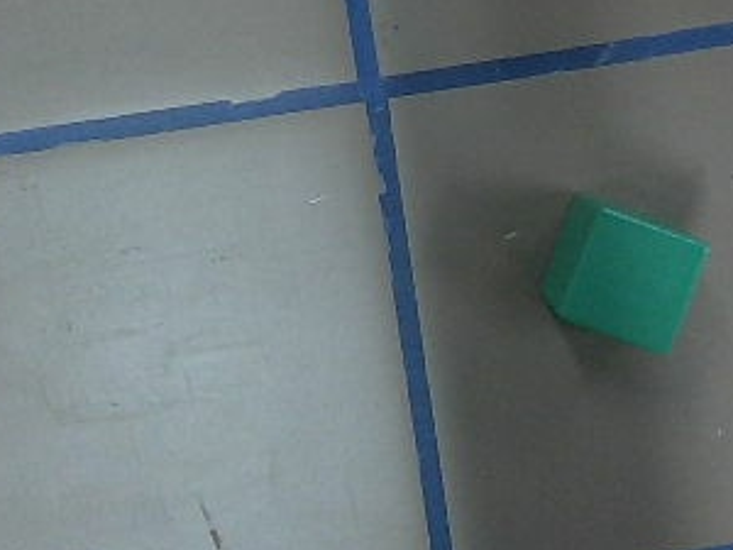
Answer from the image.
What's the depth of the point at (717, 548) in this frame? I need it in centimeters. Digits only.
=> 53.9
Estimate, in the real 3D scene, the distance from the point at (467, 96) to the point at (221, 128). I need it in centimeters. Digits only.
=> 10.9
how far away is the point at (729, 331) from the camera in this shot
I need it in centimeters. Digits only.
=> 51.8
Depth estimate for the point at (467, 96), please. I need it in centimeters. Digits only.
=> 49.3
